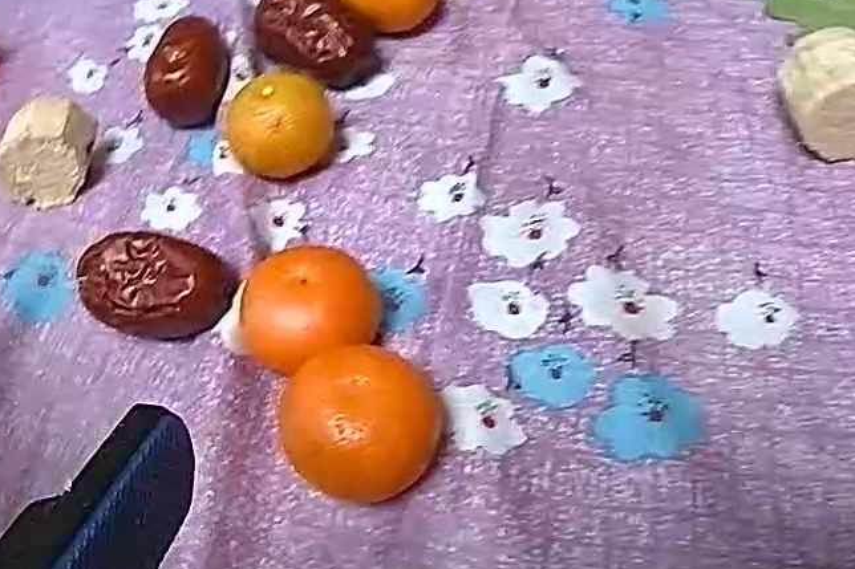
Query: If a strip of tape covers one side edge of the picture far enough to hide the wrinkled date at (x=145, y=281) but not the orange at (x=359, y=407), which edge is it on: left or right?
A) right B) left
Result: B) left
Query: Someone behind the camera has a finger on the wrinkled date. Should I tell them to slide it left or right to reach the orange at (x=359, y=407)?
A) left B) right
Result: B) right
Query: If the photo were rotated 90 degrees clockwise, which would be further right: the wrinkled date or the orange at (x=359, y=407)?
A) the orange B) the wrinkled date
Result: B) the wrinkled date
